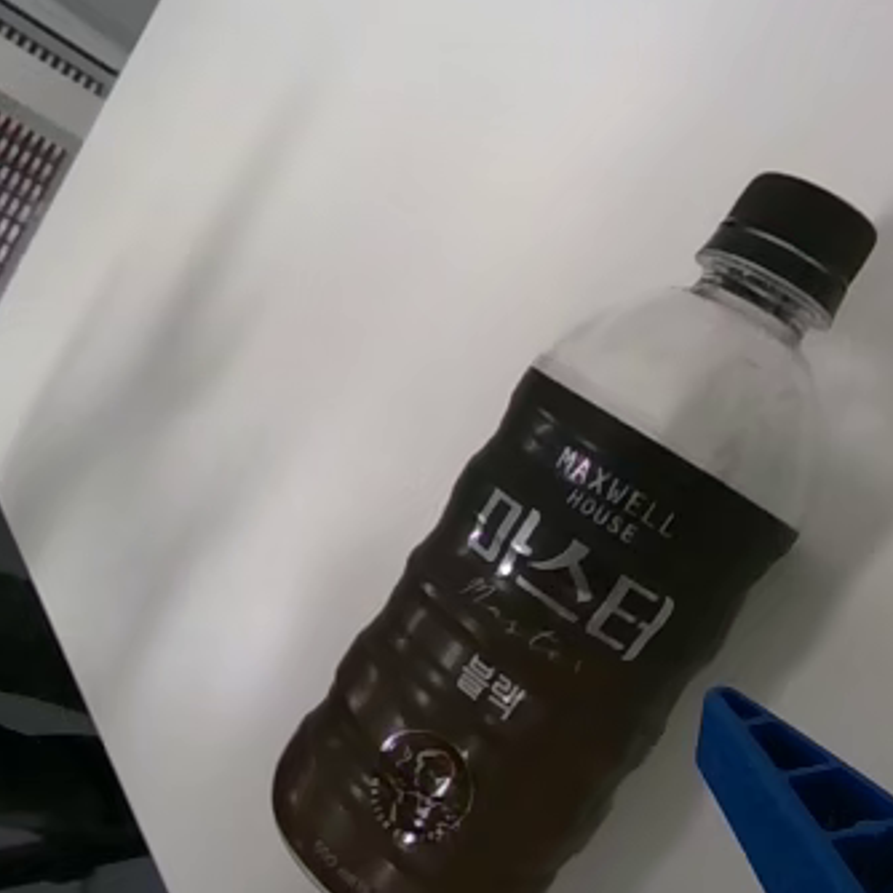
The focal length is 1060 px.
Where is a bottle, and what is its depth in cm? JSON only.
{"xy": [618, 517], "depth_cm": 21.1}
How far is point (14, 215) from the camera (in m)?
3.433
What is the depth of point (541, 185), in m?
0.370
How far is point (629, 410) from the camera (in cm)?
21.5
